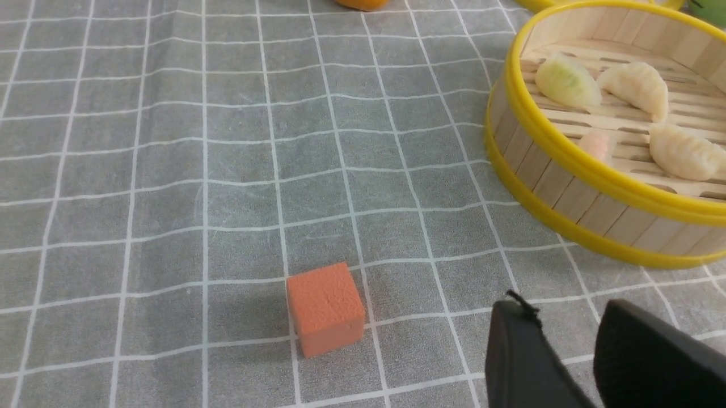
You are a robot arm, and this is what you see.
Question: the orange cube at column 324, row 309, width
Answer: Best guess: 3.8 cm.

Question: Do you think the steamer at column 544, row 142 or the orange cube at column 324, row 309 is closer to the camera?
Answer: The orange cube, it seems.

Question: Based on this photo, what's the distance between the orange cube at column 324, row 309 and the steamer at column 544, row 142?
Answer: Best guess: 17.7 cm.

